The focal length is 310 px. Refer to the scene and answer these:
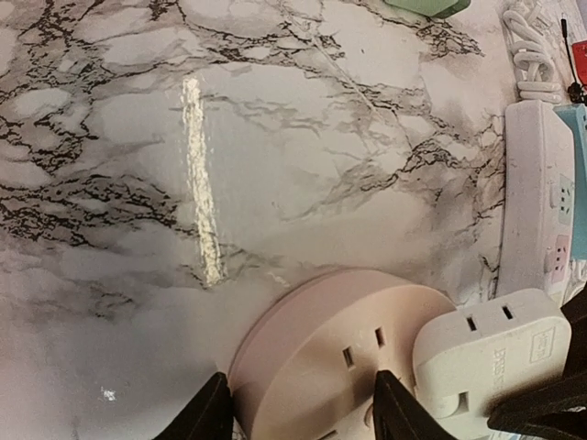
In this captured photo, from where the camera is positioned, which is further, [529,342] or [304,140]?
[304,140]

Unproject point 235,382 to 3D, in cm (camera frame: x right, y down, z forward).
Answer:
(-2.1, 5.2, 9.3)

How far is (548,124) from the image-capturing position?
146 millimetres

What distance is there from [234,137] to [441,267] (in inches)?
4.61

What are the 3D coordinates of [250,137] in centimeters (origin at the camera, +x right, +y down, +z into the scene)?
(-1.6, -3.0, 10.1)

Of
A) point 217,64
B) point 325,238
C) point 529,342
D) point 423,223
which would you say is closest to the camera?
point 529,342

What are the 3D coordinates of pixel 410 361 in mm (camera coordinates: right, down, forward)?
(39, 48, 97)

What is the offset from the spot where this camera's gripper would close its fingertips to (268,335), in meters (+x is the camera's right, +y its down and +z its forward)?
(-0.011, -0.018, 0.002)

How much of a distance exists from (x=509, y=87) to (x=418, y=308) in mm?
188

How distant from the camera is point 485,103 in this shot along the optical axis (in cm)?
16.0

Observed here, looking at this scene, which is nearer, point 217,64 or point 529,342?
point 529,342

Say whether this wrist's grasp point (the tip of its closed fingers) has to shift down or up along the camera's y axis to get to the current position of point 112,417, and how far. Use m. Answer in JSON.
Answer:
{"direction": "down", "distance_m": 0.017}

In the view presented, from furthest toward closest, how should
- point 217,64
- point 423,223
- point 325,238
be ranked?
point 423,223 > point 325,238 > point 217,64

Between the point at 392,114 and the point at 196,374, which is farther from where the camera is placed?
the point at 392,114

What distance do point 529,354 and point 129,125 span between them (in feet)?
0.48

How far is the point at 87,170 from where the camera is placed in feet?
0.26

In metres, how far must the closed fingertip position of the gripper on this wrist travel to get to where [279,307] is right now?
0.03

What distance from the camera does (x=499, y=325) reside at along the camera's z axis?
7.6 cm

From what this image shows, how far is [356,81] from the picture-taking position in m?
0.12

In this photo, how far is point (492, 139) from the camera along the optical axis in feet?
0.54

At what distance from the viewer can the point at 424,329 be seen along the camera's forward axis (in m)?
0.10

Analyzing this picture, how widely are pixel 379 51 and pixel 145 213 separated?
11.7 cm

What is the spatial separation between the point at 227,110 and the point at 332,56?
0.165ft

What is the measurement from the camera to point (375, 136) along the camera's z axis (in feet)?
0.40

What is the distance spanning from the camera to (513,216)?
164mm

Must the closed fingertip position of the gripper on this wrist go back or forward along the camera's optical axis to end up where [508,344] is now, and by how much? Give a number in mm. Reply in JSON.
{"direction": "back", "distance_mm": 19}

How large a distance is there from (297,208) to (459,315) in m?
0.07
